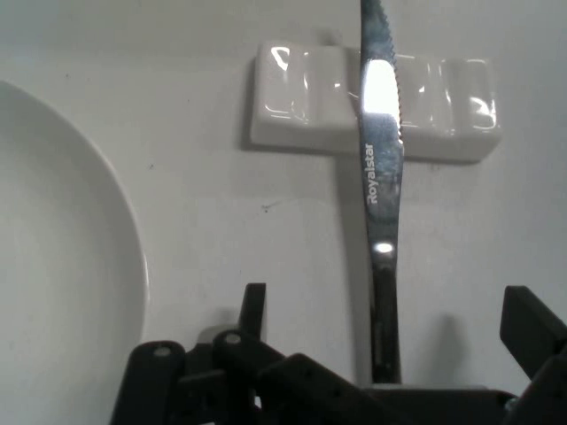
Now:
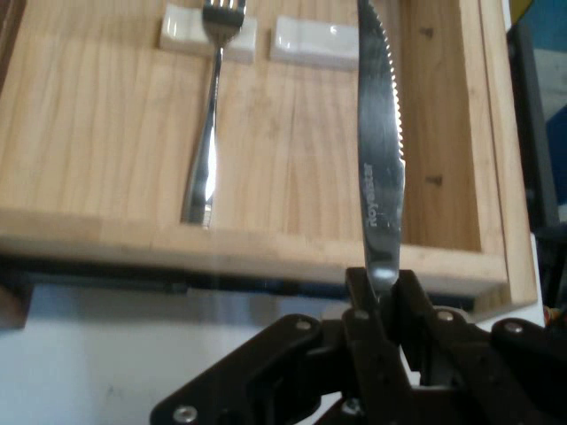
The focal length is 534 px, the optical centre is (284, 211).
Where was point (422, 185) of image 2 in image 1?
out of view
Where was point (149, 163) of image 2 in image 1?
out of view
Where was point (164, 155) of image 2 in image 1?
out of view
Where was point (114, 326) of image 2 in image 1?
out of view
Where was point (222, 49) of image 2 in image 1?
out of view
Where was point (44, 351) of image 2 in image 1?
out of view
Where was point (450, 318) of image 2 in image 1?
on the gripper
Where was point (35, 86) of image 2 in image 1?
out of view
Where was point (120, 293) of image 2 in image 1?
out of view
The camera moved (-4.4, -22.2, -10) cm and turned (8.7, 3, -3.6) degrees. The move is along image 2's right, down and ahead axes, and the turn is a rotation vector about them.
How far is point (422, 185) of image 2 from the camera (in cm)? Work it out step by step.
Same point in image 1: out of view, so can't triangulate
Estimated depth ~ 40.6 cm
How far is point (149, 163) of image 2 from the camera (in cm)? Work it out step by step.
Same point in image 1: out of view, so can't triangulate
Estimated depth ~ 39.7 cm
